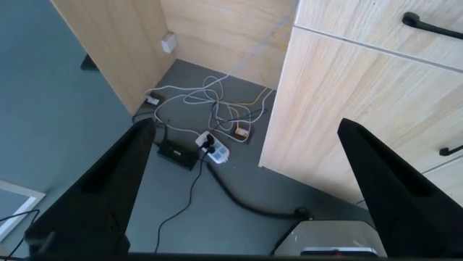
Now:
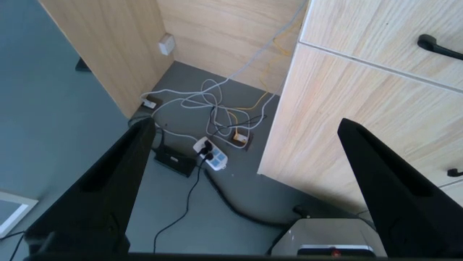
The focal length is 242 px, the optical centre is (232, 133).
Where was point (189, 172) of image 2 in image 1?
[192, 165]
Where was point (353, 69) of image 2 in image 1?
[345, 51]
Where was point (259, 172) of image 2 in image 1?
[260, 164]
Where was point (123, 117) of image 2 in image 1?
[127, 113]
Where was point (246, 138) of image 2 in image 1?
[247, 132]
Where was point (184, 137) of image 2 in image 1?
[186, 132]
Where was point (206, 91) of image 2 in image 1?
[208, 87]
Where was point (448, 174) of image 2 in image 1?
[441, 153]
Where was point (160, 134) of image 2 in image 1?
[164, 129]
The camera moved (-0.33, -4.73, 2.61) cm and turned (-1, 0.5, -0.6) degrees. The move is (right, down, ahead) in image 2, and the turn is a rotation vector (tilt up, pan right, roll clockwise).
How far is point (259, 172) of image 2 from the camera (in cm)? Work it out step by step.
Same point in image 1: (260, 164)
Lens distortion: small
With the camera's turn undone = (260, 164) rotated by (1, -0.5, 0.6) degrees = (258, 160)
Disparity in y = 160 − 172 = -12 px
Pixels from centre = 160 − 133 = 27 px
Depth = (focal length × move down − pixels from centre × move ahead) ÷ disparity = (242 × (-4.73) − 27 × 2.61) ÷ (-12) = (-1144.66 − 70.47) ÷ (-12) = -1215.13 ÷ (-12) = 101.3 cm
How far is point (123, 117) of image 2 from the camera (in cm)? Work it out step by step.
Same point in image 1: (127, 113)
Lens distortion: small
With the camera's turn undone = (127, 113) rotated by (1, -0.5, 0.6) degrees = (125, 108)
Disparity in y = 108 − 117 = -9 px, too small to triangulate
Estimated depth ≈ 120.8 cm
